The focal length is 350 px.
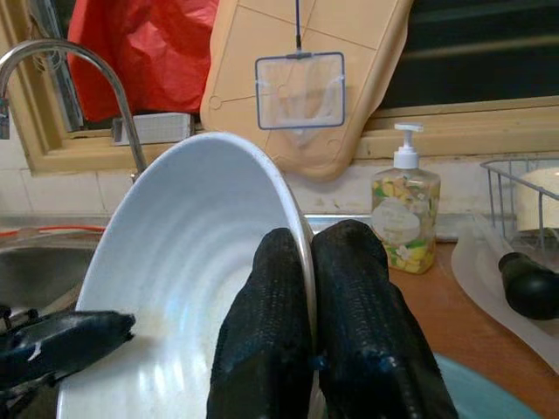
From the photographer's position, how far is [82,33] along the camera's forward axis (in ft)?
1.852

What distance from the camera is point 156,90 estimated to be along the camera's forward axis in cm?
63.8

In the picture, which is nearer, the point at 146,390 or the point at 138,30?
the point at 146,390

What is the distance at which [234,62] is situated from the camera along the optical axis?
1.808 feet

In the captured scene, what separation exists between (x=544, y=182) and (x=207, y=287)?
413 mm

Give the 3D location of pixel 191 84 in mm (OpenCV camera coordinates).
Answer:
(-150, -212, 614)

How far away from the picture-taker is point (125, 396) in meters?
0.182

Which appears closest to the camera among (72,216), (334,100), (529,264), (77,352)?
(77,352)

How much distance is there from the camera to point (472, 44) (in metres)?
0.534

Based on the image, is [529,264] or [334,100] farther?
[334,100]

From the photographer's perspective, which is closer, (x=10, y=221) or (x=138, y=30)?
(x=138, y=30)

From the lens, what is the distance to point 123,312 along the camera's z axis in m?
0.202

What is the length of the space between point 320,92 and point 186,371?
0.413 metres

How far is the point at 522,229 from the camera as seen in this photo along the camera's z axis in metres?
0.415

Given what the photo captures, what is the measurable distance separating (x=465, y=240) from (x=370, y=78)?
264mm

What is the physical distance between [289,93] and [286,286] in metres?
0.473

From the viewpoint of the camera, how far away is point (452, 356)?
0.992 feet

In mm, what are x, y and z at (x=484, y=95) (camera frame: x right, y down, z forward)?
(325, -171, 544)

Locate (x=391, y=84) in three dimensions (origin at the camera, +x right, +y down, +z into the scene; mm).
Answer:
(186, -196, 566)

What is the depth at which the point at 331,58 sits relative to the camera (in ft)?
1.586

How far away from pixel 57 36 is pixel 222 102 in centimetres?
38.7

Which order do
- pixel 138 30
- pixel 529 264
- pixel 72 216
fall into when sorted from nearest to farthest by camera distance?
pixel 529 264 → pixel 138 30 → pixel 72 216

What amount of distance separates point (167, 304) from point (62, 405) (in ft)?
0.224
